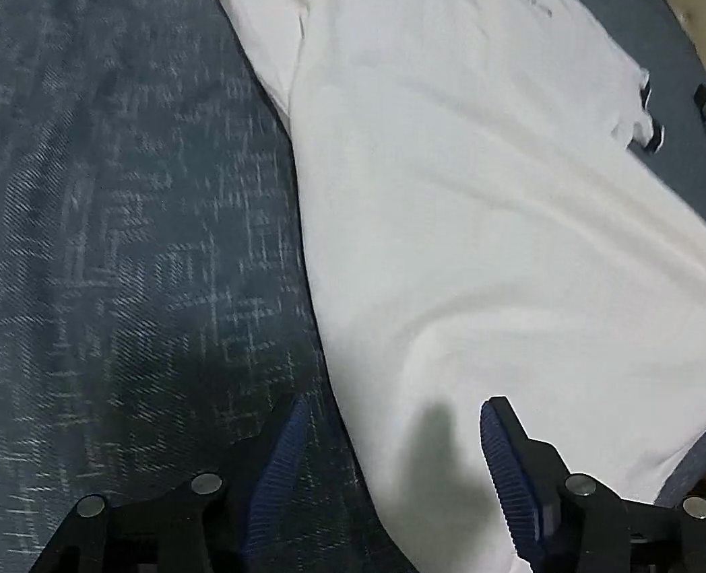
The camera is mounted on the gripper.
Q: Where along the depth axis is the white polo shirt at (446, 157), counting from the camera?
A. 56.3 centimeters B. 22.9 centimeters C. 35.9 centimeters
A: B
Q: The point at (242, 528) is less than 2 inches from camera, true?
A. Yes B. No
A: B
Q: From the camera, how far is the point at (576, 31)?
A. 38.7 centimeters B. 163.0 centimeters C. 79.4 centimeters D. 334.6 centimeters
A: A
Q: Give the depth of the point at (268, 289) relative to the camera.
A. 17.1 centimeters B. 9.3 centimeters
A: A
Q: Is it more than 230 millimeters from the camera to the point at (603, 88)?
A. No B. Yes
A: B
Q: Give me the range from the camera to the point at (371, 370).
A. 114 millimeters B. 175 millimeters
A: B
